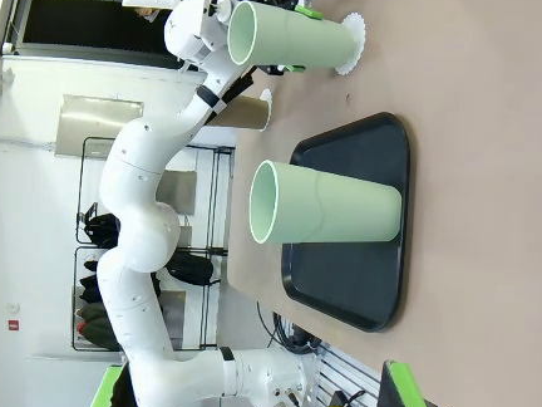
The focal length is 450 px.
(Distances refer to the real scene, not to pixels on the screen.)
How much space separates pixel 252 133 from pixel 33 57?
3.81m

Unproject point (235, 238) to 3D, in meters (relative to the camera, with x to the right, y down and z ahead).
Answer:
(-0.090, 0.087, 1.147)

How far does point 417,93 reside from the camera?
0.50m

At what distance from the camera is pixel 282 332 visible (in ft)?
3.43

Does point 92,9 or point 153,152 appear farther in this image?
point 92,9

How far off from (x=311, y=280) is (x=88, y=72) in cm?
405.2

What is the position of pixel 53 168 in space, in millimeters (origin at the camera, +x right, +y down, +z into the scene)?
(-2005, -353, 3892)

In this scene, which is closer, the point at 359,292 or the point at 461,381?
the point at 461,381

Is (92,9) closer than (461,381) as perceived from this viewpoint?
No

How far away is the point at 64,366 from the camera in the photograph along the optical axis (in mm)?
3658

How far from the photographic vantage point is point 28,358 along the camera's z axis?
11.656 ft

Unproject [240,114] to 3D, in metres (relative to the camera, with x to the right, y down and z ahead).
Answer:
(-0.064, -0.188, 0.954)

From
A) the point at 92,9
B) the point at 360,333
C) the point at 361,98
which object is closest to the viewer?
the point at 360,333

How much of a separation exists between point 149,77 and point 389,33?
4.06m

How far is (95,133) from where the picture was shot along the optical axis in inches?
159.38

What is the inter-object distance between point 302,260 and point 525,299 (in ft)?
1.46

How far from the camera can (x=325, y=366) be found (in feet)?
3.03

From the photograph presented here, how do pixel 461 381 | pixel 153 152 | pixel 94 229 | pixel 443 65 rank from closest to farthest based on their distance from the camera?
pixel 461 381, pixel 443 65, pixel 153 152, pixel 94 229

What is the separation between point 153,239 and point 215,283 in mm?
3446

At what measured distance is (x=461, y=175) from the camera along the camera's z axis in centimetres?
42.2

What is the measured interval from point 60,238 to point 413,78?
13.126ft

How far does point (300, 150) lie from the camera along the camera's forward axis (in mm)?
777

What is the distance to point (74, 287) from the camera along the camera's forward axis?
3896mm
